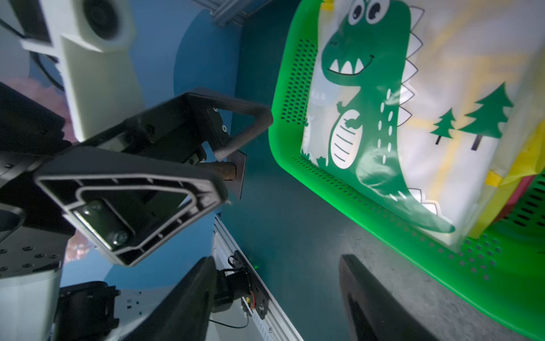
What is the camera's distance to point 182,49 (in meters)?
0.607

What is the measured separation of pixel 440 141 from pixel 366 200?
9.3 cm

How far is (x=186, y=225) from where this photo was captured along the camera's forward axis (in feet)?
0.331

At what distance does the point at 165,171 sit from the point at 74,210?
52 mm

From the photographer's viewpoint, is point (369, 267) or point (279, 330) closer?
point (369, 267)

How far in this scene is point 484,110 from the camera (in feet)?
0.440

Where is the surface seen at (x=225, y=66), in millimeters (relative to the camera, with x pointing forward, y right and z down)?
(686, -165, -330)

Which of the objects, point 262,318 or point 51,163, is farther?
point 262,318

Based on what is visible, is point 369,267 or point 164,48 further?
point 164,48

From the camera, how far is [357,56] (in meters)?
0.207

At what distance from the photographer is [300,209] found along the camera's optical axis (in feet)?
1.401

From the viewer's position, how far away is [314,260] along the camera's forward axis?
39.1 cm

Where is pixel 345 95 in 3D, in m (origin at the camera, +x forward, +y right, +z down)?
(0.224, 0.088, -0.076)

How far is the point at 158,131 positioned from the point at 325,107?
19.8 centimetres

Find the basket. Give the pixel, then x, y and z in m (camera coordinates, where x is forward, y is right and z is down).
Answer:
(369, 212), at (0.213, 0.110, 0.050)

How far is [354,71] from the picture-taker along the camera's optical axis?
21.1cm

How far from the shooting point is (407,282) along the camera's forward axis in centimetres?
26.1

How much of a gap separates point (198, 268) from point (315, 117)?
0.239 meters
